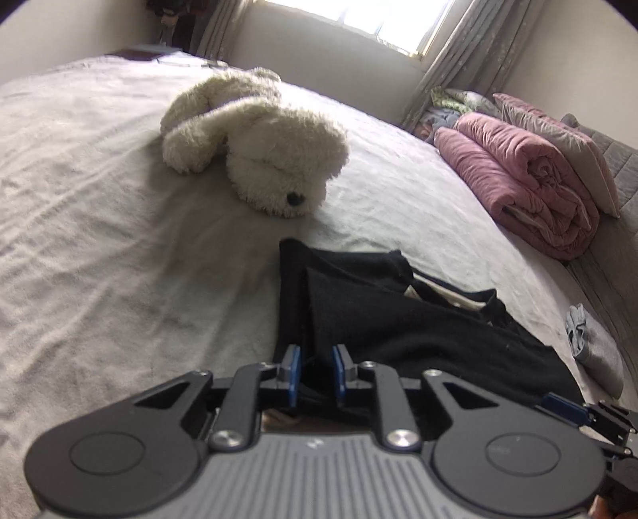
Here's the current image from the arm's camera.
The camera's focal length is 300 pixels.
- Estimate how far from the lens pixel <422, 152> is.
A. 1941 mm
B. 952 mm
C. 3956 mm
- B.
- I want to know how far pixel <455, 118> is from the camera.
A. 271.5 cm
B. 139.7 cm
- B.
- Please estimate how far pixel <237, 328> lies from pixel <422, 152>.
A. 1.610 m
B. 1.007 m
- B.
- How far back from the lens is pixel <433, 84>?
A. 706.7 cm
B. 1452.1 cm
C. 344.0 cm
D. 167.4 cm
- D.
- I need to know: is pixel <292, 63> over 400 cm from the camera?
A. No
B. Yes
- A.
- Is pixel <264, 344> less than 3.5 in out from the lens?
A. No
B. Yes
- A.
